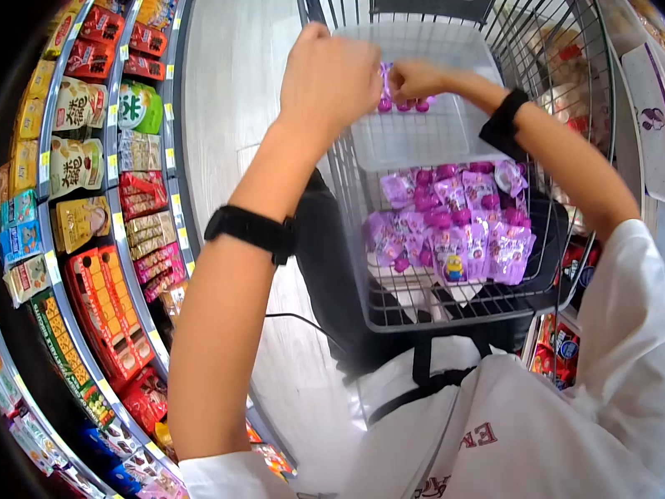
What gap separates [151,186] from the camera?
0.79m

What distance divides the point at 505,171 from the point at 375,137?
0.28 m

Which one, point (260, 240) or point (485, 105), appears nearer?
point (260, 240)

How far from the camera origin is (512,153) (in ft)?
0.83

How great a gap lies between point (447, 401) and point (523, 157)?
14.25 inches

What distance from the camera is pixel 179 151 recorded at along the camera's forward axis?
3.177 ft

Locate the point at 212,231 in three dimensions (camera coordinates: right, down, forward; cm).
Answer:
(-8.1, -1.3, 15.8)

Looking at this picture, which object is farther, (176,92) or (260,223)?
(176,92)

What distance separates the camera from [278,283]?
1.10 metres

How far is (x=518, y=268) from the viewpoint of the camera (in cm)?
34.7

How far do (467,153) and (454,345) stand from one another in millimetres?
422

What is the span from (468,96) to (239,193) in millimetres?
298

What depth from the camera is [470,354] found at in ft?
1.32

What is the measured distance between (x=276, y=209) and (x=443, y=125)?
1.681 ft

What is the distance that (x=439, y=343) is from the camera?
0.43 meters

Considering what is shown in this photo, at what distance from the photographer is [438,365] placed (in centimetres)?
38.6

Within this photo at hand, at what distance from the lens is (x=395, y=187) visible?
1.663ft

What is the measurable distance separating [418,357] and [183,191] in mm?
1197

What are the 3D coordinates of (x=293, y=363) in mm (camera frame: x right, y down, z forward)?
(-216, 597, 1257)

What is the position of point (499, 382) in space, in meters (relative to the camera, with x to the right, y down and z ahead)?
(0.183, 0.149, 0.213)

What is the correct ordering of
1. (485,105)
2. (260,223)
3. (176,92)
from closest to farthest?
(260,223)
(485,105)
(176,92)

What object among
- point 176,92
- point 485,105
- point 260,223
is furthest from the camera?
point 176,92
